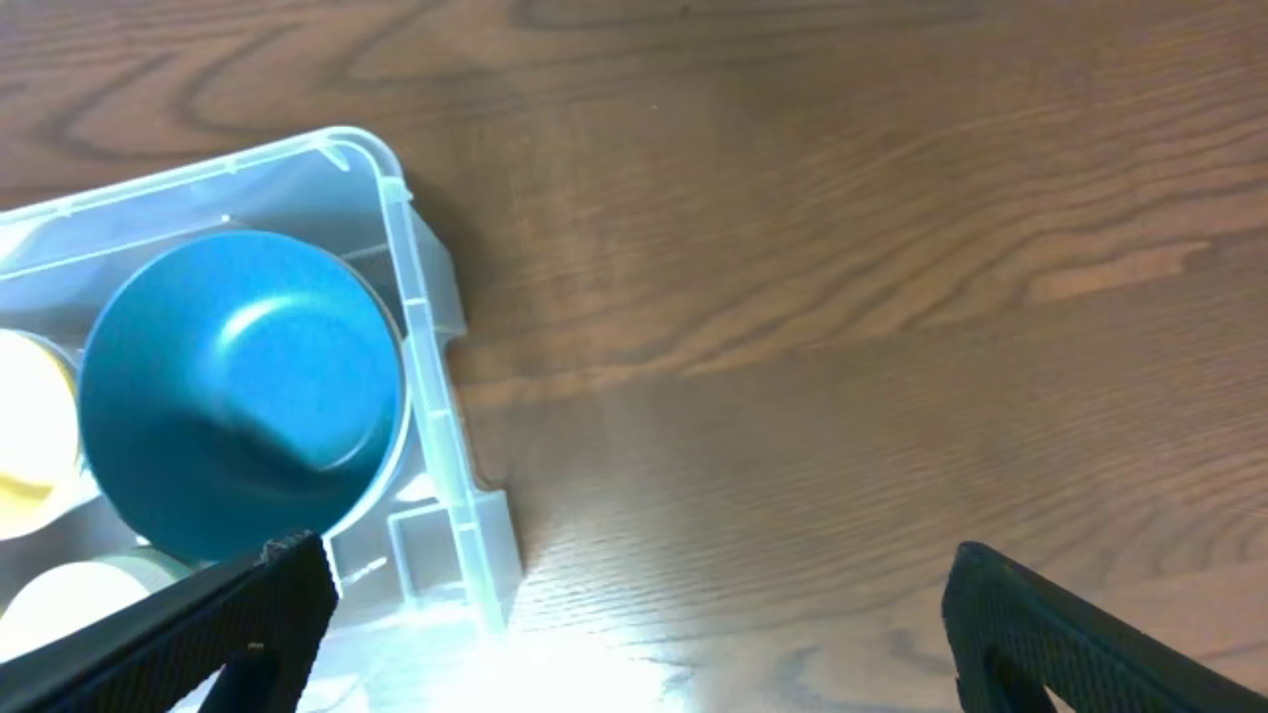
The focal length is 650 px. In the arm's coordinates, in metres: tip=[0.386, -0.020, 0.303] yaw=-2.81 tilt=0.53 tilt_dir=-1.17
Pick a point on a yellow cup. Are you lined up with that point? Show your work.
Yellow cup: pixel (42, 472)
Going straight down, the gripper lands at: (649, 457)
Offset right in the image ≈ -0.356 m
Offset up in the image ≈ -0.011 m
Image right, in the arm's axes = (cos(yaw), sin(yaw)) = (cos(-2.81), sin(-2.81)) = (-0.946, -0.326)
Image up, in the arm's axes = (-sin(yaw), cos(yaw)) = (0.326, -0.946)
Move = offset right * image right + offset up * image up = -0.356 * (-0.946, -0.326) + (-0.011) * (0.326, -0.946) = (0.333, 0.126) m
New position = tip + move = (0.386, -0.020) + (0.333, 0.126) = (0.719, 0.106) m
Length of the move = sqrt(0.333^2 + 0.126^2) = 0.356 m
Lined up (within 0.02 m)? 0.356 >= 0.02, so no
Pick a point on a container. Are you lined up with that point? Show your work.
Container: pixel (424, 557)
Going straight down, the gripper lands at: (649, 457)
Offset right in the image ≈ -0.142 m
Offset up in the image ≈ -0.064 m
Image right, in the arm's axes = (cos(yaw), sin(yaw)) = (cos(-2.81), sin(-2.81)) = (-0.946, -0.326)
Image up, in the arm's axes = (-sin(yaw), cos(yaw)) = (0.326, -0.946)
Move = offset right * image right + offset up * image up = -0.142 * (-0.946, -0.326) + (-0.064) * (0.326, -0.946) = (0.113, 0.107) m
New position = tip + move = (0.386, -0.020) + (0.113, 0.107) = (0.499, 0.087) m
Length of the move = sqrt(0.113^2 + 0.107^2) = 0.156 m
Lined up (within 0.02 m)? 0.156 >= 0.02, so no
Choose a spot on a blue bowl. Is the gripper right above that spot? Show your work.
Blue bowl: pixel (244, 377)
Going straight down, the gripper lands at: (649, 457)
Offset right in the image ≈ -0.242 m
Offset up in the image ≈ 0.046 m
Image right, in the arm's axes = (cos(yaw), sin(yaw)) = (cos(-2.81), sin(-2.81)) = (-0.946, -0.326)
Image up, in the arm's axes = (-sin(yaw), cos(yaw)) = (0.326, -0.946)
Move = offset right * image right + offset up * image up = -0.242 * (-0.946, -0.326) + 0.046 * (0.326, -0.946) = (0.244, 0.035) m
New position = tip + move = (0.386, -0.020) + (0.244, 0.035) = (0.630, 0.015) m
Length of the move = sqrt(0.244^2 + 0.035^2) = 0.246 m
Lined up (within 0.02 m)? 0.246 >= 0.02, so no
